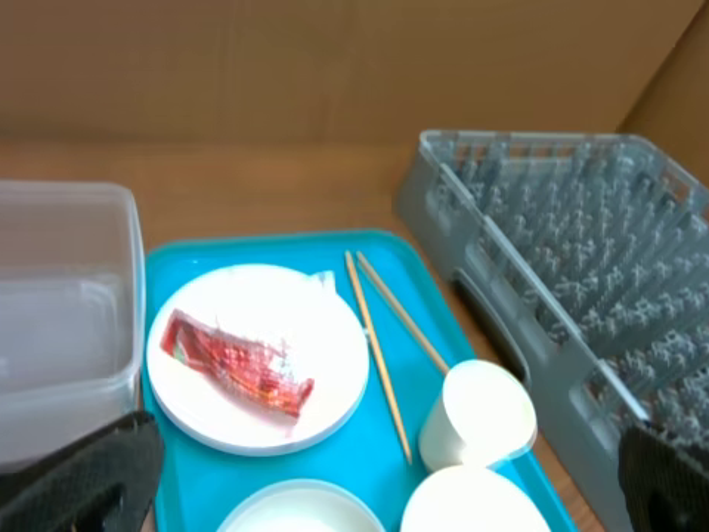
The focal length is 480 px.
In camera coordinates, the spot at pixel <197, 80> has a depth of five hundred eighty-seven millimetres.
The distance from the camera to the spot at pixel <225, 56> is five hundred seventy-eight millimetres.
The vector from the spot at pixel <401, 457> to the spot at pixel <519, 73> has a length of six hundred thirty millimetres.
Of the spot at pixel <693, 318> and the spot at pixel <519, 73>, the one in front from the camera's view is the spot at pixel <693, 318>.
